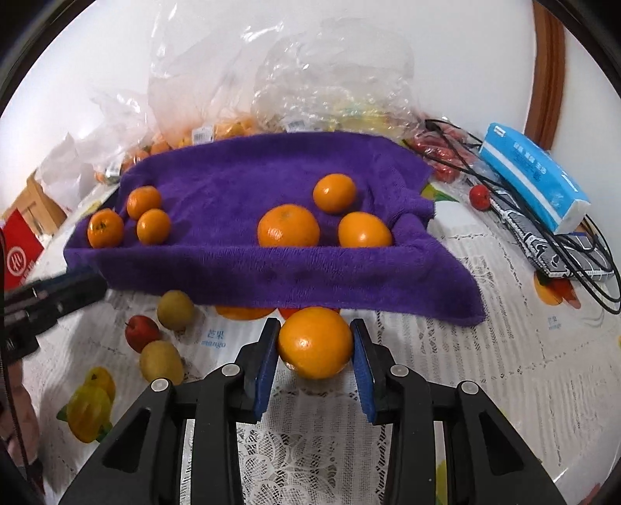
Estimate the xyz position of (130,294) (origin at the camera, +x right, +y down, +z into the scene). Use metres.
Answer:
(-0.152, 0.024, 0.153)

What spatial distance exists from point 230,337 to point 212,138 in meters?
0.32

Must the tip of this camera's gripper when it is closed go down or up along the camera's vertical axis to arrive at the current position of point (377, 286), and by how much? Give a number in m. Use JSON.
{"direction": "up", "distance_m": 0.025}

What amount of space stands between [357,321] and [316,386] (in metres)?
0.04

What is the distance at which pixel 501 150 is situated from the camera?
20.4 centimetres

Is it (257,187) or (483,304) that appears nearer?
(483,304)

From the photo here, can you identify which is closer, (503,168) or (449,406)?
(449,406)

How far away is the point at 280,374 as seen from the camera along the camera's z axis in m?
0.12

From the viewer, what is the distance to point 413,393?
0.06m

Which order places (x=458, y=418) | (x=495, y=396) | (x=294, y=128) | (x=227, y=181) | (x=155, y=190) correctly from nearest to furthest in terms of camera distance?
(x=458, y=418) < (x=495, y=396) < (x=155, y=190) < (x=227, y=181) < (x=294, y=128)

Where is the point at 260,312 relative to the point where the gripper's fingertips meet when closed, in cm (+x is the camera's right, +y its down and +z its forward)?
(-3.5, -0.7, 1.3)

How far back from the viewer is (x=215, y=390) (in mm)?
65

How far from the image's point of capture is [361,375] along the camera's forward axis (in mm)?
85

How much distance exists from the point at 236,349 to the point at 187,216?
147mm

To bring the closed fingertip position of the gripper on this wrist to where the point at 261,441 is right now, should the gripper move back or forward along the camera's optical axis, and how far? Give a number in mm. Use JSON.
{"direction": "back", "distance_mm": 38}

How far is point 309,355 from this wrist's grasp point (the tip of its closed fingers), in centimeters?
3.3

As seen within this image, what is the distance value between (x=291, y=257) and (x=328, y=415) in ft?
0.27

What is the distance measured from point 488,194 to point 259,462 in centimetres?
29.4

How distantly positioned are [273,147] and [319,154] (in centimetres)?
5.7

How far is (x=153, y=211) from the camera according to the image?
171mm

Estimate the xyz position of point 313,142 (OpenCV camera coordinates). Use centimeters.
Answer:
(-0.2, -14.3, 25.7)

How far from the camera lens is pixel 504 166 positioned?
0.681ft

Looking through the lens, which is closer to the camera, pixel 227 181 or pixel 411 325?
pixel 411 325

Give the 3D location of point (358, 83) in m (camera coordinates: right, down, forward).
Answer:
(0.048, -0.200, 0.208)

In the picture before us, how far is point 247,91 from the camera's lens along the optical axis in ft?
0.88

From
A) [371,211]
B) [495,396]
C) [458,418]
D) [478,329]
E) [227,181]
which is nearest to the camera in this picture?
[458,418]

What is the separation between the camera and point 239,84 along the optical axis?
25.0 cm
